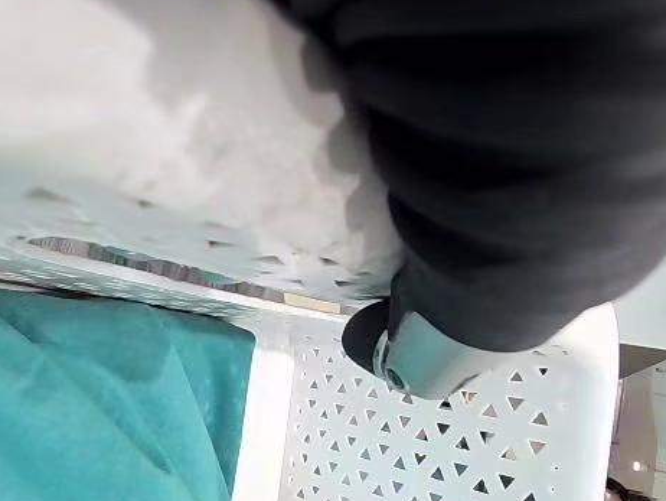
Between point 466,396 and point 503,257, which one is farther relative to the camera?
point 466,396

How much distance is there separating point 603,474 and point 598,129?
168 millimetres

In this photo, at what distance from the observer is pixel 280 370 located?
0.790ft

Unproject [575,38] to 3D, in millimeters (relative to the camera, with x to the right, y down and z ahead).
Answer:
(22, -19, 43)

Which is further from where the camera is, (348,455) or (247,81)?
(348,455)

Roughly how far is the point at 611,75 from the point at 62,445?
0.14 meters

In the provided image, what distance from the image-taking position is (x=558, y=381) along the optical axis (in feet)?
0.56

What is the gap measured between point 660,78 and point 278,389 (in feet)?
0.75

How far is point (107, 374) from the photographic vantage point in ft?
0.43

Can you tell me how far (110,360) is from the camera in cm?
13.5

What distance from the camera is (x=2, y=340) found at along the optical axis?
0.363ft

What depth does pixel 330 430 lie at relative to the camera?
231mm

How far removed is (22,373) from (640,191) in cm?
13.8

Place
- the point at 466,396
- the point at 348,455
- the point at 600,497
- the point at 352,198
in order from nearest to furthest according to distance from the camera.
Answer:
the point at 352,198
the point at 600,497
the point at 466,396
the point at 348,455

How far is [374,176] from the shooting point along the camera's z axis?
6.3 centimetres

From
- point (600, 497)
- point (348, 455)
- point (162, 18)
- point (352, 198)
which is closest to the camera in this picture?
point (162, 18)

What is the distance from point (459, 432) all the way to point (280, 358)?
0.10m

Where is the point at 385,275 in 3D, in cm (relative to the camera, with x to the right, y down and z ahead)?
(1.0, 0.5, 8.4)

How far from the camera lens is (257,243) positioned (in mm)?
68

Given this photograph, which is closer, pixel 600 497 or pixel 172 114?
pixel 172 114

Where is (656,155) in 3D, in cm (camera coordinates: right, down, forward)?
(3.2, -0.9, 4.6)

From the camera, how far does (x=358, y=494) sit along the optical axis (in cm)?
21.4

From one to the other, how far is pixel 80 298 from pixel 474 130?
0.454 ft
